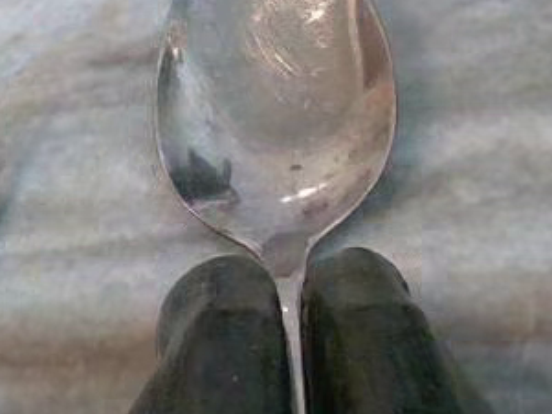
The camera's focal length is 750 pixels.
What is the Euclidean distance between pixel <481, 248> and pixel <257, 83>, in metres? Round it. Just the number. 0.05
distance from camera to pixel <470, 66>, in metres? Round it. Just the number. 0.14
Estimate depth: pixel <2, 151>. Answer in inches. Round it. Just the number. 6
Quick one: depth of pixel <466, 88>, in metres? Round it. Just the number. 0.13
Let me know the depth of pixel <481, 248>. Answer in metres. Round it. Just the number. 0.11
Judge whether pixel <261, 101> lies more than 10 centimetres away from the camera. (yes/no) yes
